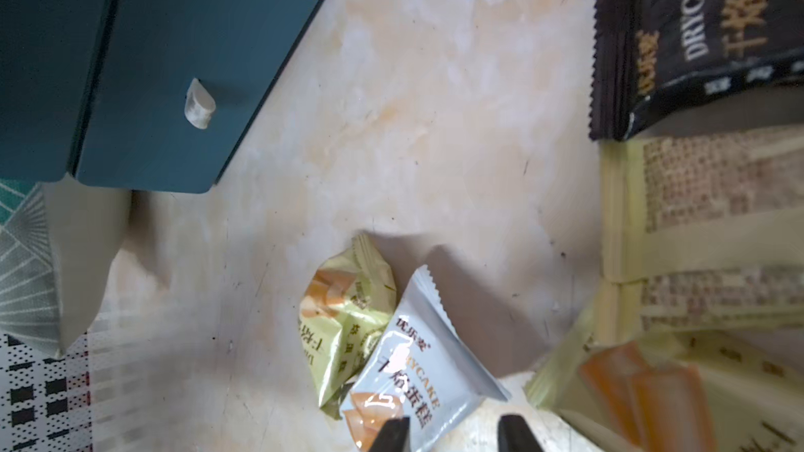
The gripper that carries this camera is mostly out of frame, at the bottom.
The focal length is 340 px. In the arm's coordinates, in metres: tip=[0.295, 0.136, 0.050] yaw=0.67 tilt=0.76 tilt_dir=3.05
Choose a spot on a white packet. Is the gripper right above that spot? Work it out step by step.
White packet: at (424, 378)
Spot straight below the gripper: (503, 405)
Error right in the picture ≈ -0.026 m
Error up in the picture ≈ 0.006 m
Picture right, in the arm's axes = (cos(yaw), sin(yaw)) = (cos(0.67), sin(0.67)) = (0.784, 0.621)
Picture up, in the arm's axes = (-sin(yaw), cos(yaw)) = (-0.621, 0.784)
Move = error right · picture right + error up · picture up = -0.026 · (0.784, 0.621) + 0.006 · (-0.621, 0.784) = (-0.024, -0.011) m
Target = tip + move = (0.295, 0.136) + (-0.024, -0.011) = (0.271, 0.125) m
Distance to move = √((-0.024)² + (-0.011)²) = 0.026 m
Lined up (within 0.02 m)? 0.026 ≥ 0.02, so no
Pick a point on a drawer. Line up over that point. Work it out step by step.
Drawer: at (213, 15)
Spot straight below the gripper: (503, 405)
Error right in the picture ≈ -0.137 m
Error up in the picture ≈ 0.159 m
Picture right, in the arm's axes = (cos(yaw), sin(yaw)) = (cos(0.67), sin(0.67)) = (0.784, 0.621)
Picture up, in the arm's axes = (-sin(yaw), cos(yaw)) = (-0.621, 0.784)
Move = error right · picture right + error up · picture up = -0.137 · (0.784, 0.621) + 0.159 · (-0.621, 0.784) = (-0.206, 0.040) m
Target = tip + move = (0.295, 0.136) + (-0.206, 0.040) = (0.089, 0.176) m
Distance to move = √((-0.206)² + 0.040²) = 0.210 m
Already lined up (within 0.02 m)? 0.210 ≥ 0.02, so no
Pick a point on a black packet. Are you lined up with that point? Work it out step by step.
Black packet: at (751, 38)
Spot straight below the gripper: (503, 405)
Error right in the picture ≈ 0.066 m
Error up in the picture ≈ 0.093 m
Picture right, in the arm's axes = (cos(yaw), sin(yaw)) = (cos(0.67), sin(0.67)) = (0.784, 0.621)
Picture up, in the arm's axes = (-sin(yaw), cos(yaw)) = (-0.621, 0.784)
Move = error right · picture right + error up · picture up = 0.066 · (0.784, 0.621) + 0.093 · (-0.621, 0.784) = (-0.006, 0.114) m
Target = tip + move = (0.295, 0.136) + (-0.006, 0.114) = (0.289, 0.250) m
Distance to move = √((-0.006)² + 0.114²) = 0.114 m
Lined up (within 0.02 m)? 0.114 ≥ 0.02, so no
